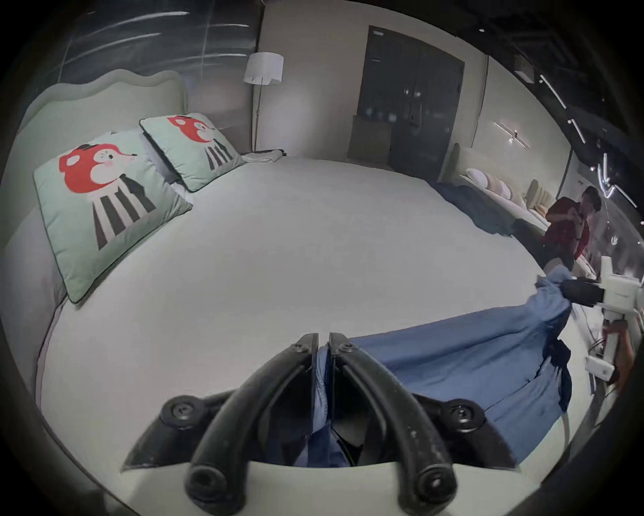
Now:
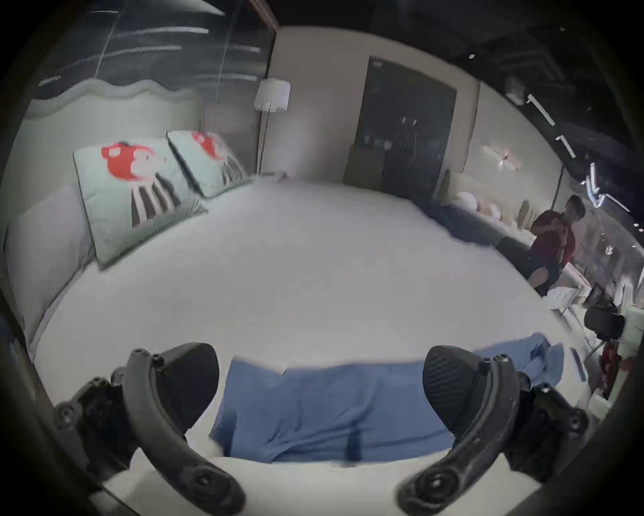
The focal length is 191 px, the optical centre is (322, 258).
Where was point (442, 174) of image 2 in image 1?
[450, 148]
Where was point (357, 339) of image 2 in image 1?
hidden
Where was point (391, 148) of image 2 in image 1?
[396, 121]
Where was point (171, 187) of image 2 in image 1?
[141, 190]
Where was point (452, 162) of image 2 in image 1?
[461, 136]
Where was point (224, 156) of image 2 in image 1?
[210, 139]
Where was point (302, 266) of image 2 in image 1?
[315, 294]
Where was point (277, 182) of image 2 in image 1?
[274, 163]
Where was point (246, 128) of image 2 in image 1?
[237, 105]
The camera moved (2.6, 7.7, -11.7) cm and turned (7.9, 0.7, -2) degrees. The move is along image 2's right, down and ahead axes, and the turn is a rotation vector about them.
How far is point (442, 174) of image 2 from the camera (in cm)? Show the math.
In image 1: (450, 148)
Lens distortion: too large to triangulate
Estimated depth ≈ 246.9 cm
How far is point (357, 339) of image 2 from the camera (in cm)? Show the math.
In image 1: hidden, so can't triangulate
Estimated depth ≈ 26.5 cm
